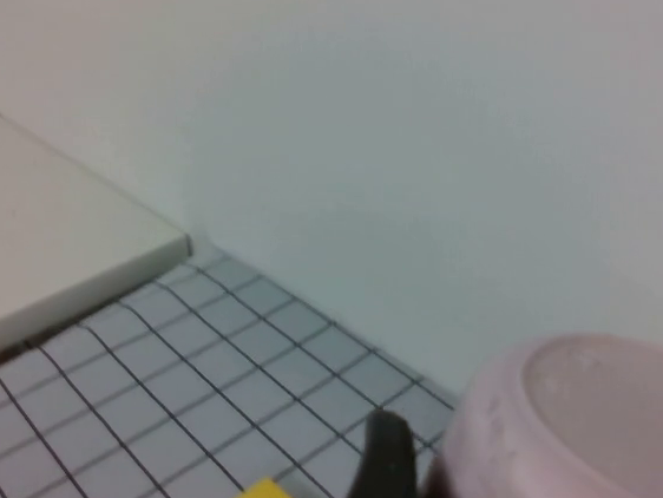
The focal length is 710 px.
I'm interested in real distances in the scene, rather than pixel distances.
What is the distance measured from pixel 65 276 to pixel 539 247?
40.4 cm

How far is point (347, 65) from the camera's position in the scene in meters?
0.46

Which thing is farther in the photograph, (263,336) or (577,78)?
(263,336)

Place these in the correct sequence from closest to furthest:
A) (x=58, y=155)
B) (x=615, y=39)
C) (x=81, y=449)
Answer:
(x=615, y=39)
(x=81, y=449)
(x=58, y=155)

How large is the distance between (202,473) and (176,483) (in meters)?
0.02

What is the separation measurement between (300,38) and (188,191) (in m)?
0.24

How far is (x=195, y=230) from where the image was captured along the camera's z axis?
0.69 m

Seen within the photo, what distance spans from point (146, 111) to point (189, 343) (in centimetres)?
22.8

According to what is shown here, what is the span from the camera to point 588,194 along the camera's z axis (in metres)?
0.38

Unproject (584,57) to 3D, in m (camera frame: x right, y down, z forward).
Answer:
(0.122, -0.093, 0.352)

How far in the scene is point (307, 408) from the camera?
20.09 inches

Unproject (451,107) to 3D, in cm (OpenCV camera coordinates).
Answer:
(6.9, -8.2, 41.8)

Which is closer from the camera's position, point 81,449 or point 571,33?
point 571,33

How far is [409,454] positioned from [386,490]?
0.01m

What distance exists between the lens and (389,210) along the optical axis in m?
0.49

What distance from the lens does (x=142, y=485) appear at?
444mm

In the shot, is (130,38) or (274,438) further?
(130,38)

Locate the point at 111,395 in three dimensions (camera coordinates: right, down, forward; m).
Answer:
(-0.157, 0.105, 0.504)

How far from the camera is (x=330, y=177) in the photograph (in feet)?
1.71

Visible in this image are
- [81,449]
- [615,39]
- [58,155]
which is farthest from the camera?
[58,155]

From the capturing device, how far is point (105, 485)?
0.44 meters

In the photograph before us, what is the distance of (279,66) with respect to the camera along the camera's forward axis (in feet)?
1.65

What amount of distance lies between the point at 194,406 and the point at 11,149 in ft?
1.54
